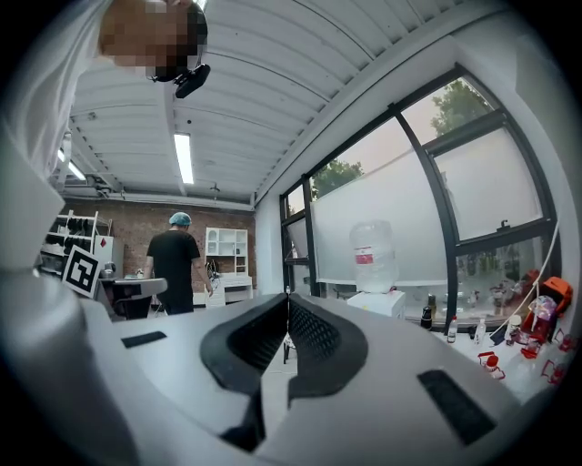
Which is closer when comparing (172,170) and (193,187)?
(172,170)

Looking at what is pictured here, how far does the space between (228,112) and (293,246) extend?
2.415 metres

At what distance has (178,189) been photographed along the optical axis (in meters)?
2.784

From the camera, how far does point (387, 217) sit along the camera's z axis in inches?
45.88

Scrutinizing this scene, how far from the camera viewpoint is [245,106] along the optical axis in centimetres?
127.0

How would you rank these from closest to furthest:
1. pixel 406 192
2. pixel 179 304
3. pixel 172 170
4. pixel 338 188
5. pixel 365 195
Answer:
pixel 179 304 < pixel 406 192 < pixel 365 195 < pixel 338 188 < pixel 172 170

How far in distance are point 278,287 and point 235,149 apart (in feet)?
8.617

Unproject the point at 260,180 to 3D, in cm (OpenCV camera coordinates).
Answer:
(-67.0, -106.8, 295.8)

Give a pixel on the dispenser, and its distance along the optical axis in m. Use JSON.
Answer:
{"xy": [375, 301], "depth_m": 0.637}

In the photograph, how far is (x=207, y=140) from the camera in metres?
1.668

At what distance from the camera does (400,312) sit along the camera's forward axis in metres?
0.625

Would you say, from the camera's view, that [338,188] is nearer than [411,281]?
No

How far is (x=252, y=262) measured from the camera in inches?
137.30

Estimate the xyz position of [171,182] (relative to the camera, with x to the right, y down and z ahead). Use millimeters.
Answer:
(-2684, -1031, 2444)

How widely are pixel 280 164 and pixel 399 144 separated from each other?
1.848m

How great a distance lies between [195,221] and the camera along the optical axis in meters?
2.995

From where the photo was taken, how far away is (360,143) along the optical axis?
1.417 meters

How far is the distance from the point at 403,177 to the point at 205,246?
12.462 ft
